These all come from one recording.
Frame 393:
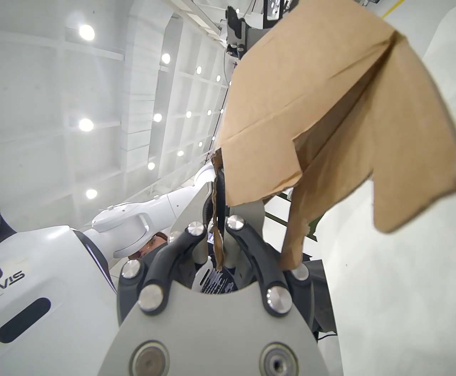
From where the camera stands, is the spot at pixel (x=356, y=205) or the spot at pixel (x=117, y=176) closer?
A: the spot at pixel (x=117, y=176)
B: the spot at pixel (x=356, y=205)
B

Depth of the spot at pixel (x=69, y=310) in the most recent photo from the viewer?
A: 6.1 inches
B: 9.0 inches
B

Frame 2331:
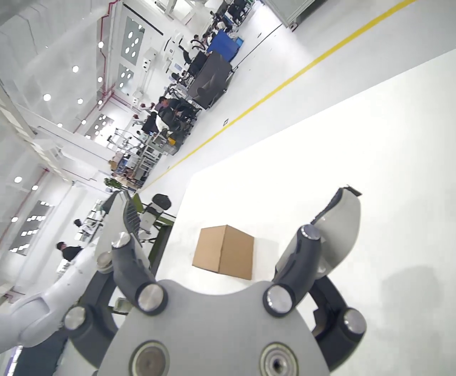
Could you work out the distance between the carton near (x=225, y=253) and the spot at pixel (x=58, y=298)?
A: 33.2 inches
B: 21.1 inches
B

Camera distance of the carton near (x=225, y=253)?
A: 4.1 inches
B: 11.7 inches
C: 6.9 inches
B

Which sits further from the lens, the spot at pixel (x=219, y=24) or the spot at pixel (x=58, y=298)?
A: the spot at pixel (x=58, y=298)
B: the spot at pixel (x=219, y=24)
B

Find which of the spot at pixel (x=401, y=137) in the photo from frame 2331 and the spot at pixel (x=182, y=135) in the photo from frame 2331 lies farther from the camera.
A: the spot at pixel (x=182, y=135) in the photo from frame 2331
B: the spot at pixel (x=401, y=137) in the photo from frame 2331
A

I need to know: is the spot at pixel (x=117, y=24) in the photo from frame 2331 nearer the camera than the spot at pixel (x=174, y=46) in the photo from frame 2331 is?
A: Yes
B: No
B

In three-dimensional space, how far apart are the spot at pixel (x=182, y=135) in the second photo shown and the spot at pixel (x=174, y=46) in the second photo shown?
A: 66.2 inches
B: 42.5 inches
A

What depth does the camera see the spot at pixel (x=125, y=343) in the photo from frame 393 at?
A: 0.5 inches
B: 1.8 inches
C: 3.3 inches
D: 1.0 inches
B

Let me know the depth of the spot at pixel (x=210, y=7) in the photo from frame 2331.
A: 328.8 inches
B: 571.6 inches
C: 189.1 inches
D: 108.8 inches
C

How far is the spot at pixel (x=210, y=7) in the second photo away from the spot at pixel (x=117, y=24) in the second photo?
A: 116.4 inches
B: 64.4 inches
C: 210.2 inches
A

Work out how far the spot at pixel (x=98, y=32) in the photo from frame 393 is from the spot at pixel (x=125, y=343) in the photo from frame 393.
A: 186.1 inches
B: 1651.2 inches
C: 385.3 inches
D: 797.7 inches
A

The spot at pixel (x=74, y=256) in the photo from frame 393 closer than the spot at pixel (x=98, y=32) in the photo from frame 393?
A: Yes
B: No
A

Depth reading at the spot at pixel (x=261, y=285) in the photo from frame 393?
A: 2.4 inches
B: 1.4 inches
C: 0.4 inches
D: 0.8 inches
A

